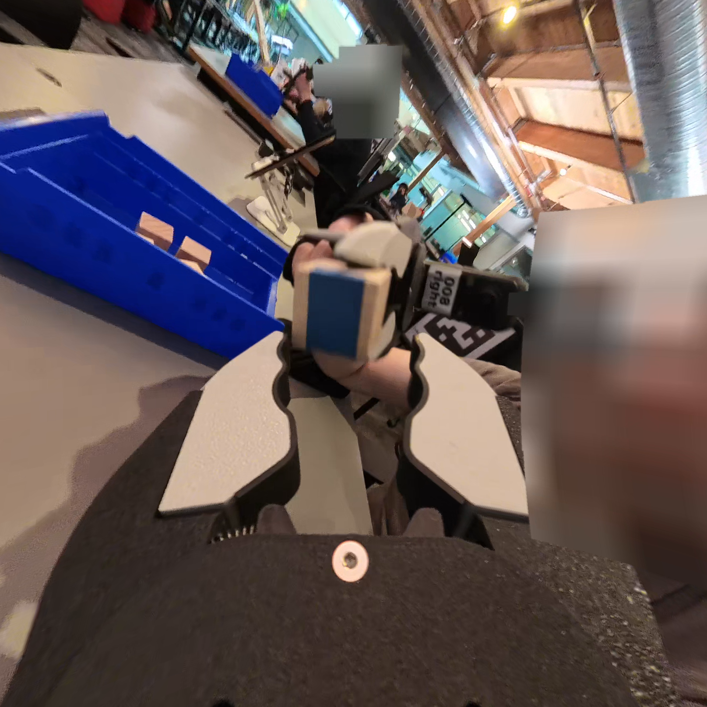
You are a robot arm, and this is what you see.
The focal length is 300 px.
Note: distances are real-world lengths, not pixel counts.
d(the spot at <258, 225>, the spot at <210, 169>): 0.205 m
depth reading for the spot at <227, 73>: 1.528 m
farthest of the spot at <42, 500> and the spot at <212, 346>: the spot at <212, 346>
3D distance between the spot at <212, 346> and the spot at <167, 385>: 0.079 m
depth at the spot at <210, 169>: 0.846 m
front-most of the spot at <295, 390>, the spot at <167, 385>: the spot at <167, 385>
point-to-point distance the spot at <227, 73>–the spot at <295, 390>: 1.922 m
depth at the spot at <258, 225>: 0.856 m
